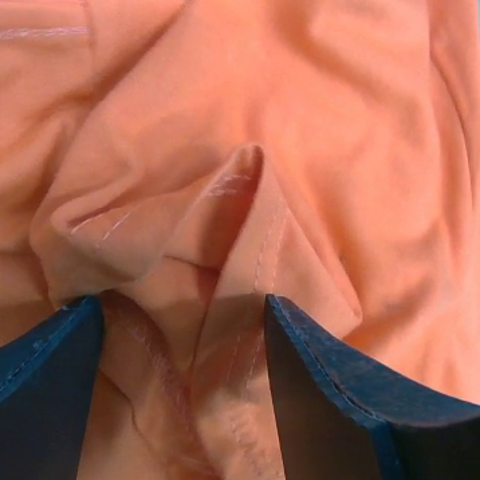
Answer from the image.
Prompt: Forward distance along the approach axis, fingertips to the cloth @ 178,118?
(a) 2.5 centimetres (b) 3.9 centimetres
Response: (b) 3.9 centimetres

